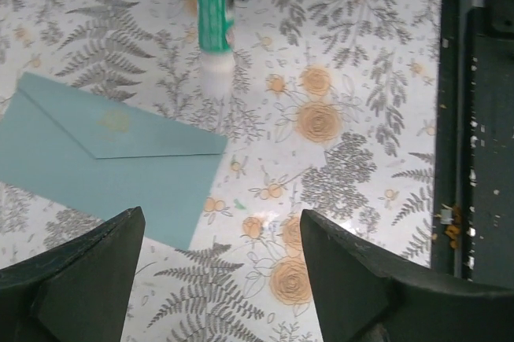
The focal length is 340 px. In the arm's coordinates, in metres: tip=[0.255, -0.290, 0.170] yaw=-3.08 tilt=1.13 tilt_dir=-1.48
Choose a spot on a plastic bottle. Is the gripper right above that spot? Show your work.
Plastic bottle: at (216, 1)
Spot straight below the gripper: (231, 240)
Offset right in the picture ≈ -0.001 m
Offset up in the picture ≈ 0.104 m
Picture right, in the arm's axes = (cos(yaw), sin(yaw)) = (cos(-3.08), sin(-3.08)) = (-0.998, -0.062)
Picture up, in the arm's axes = (-sin(yaw), cos(yaw)) = (0.062, -0.998)
Move = offset right · picture right + offset up · picture up = -0.001 · (-0.998, -0.062) + 0.104 · (0.062, -0.998) = (0.007, -0.104) m
Goal = tip + move = (0.255, -0.290) + (0.007, -0.104) = (0.262, -0.394) m
Distance to move = √(0.007² + (-0.104)²) = 0.104 m
Lined up (within 0.02 m)? 0.104 ≥ 0.02, so no
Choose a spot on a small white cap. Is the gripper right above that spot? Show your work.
Small white cap: at (218, 63)
Spot straight below the gripper: (231, 240)
Offset right in the picture ≈ -0.003 m
Offset up in the picture ≈ 0.089 m
Picture right, in the arm's axes = (cos(yaw), sin(yaw)) = (cos(-3.08), sin(-3.08)) = (-0.998, -0.062)
Picture up, in the arm's axes = (-sin(yaw), cos(yaw)) = (0.062, -0.998)
Move = offset right · picture right + offset up · picture up = -0.003 · (-0.998, -0.062) + 0.089 · (0.062, -0.998) = (0.009, -0.089) m
Goal = tip + move = (0.255, -0.290) + (0.009, -0.089) = (0.264, -0.379) m
Distance to move = √(0.009² + (-0.089)²) = 0.089 m
Lined up (within 0.02 m)? 0.089 ≥ 0.02, so no
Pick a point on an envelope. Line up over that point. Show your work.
Envelope: at (83, 149)
Spot straight below the gripper: (231, 240)
Offset right in the picture ≈ -0.141 m
Offset up in the picture ≈ 0.085 m
Picture right, in the arm's axes = (cos(yaw), sin(yaw)) = (cos(-3.08), sin(-3.08)) = (-0.998, -0.062)
Picture up, in the arm's axes = (-sin(yaw), cos(yaw)) = (0.062, -0.998)
Move = offset right · picture right + offset up · picture up = -0.141 · (-0.998, -0.062) + 0.085 · (0.062, -0.998) = (0.146, -0.076) m
Goal = tip + move = (0.255, -0.290) + (0.146, -0.076) = (0.401, -0.366) m
Distance to move = √(0.146² + (-0.076)²) = 0.165 m
Already lined up (within 0.02 m)? 0.165 ≥ 0.02, so no
